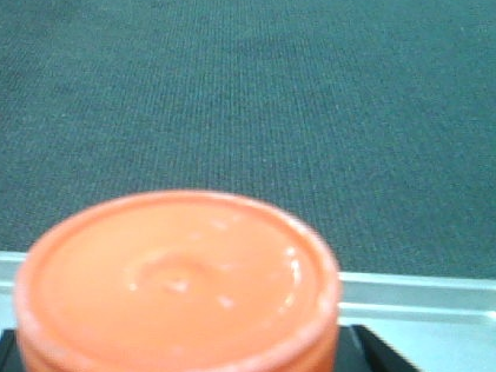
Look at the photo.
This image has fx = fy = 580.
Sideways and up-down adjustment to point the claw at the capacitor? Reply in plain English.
The offset is 0.0 centimetres left and 3.3 centimetres up.
